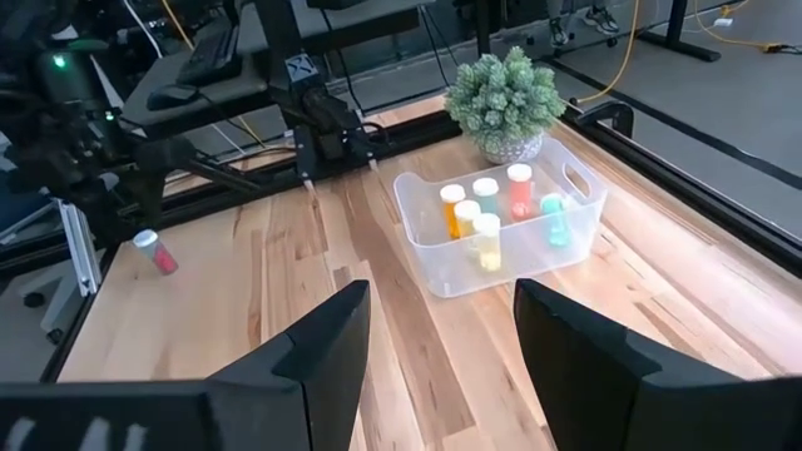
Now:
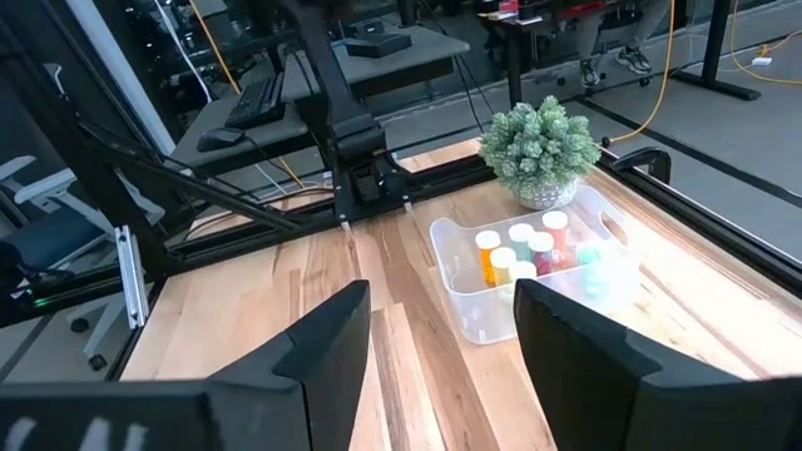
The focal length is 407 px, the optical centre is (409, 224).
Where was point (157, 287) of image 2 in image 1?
[109, 253]
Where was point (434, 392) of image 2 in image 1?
[399, 345]
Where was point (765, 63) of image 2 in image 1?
[726, 24]
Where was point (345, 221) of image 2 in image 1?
[308, 179]
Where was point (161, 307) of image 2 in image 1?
[114, 273]
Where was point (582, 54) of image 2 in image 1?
[551, 13]
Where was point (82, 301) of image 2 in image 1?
[26, 270]
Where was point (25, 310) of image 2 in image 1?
out of view
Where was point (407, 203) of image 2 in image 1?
[372, 160]
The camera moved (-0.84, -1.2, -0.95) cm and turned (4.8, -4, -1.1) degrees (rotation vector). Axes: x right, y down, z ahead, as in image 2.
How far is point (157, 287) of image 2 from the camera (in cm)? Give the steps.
In image 1: (109, 253)
Lens distortion: small
Without the rotation = (109, 253) rotated by (-4.8, 4, 1.1) degrees = (148, 280)
Disparity in x = 148 - 157 = -9 px, too small to triangulate
Estimated depth: about 63.3 cm
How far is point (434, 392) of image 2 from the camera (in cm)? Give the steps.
In image 1: (399, 345)
Lens distortion: small
Without the rotation = (399, 345) rotated by (-4.8, 4, 1.1) degrees = (425, 383)
Disparity in x = 425 - 434 = -9 px, too small to triangulate
Estimated depth: about 38.2 cm
